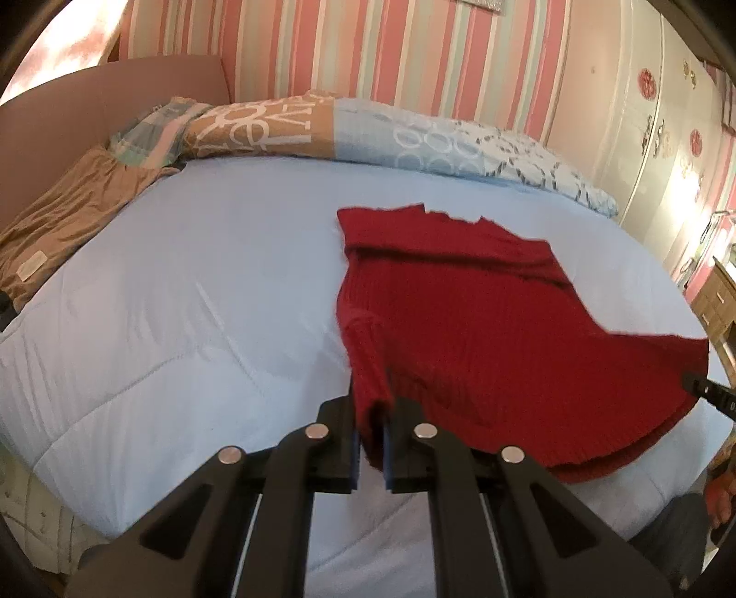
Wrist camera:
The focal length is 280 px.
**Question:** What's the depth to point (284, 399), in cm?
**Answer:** roughly 24.2 cm

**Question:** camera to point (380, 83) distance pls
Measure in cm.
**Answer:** roughly 135.8 cm

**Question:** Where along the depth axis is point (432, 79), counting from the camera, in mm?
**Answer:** roughly 1316 mm

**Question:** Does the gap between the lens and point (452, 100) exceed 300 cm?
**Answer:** no

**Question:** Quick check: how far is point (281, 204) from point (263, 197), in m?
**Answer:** roughly 0.061 m

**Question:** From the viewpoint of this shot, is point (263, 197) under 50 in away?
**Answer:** yes

